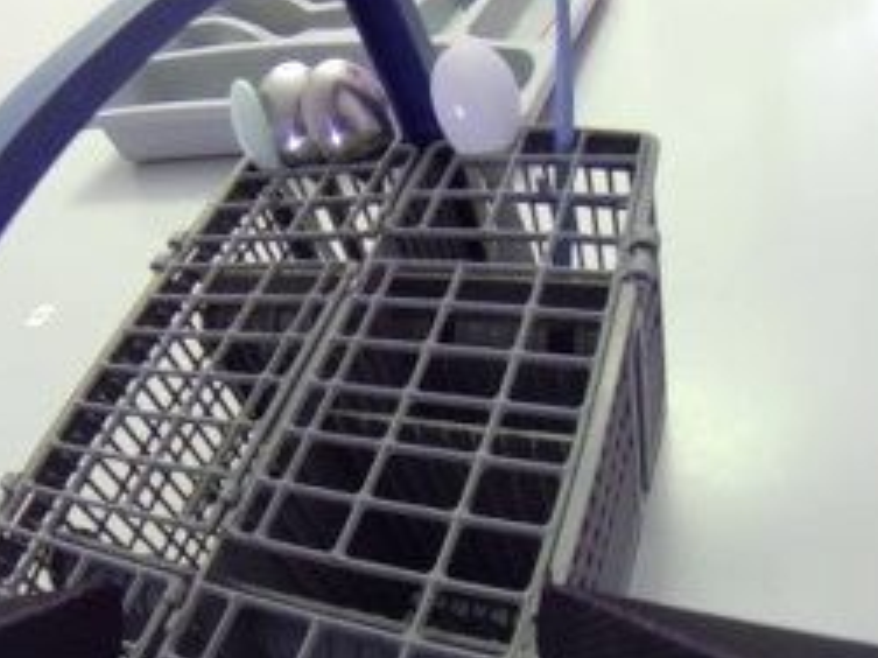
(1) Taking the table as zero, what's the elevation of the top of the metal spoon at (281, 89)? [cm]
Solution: Its top is 15.0 centimeters up.
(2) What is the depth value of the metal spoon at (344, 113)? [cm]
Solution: I'd say 24.8 centimeters.
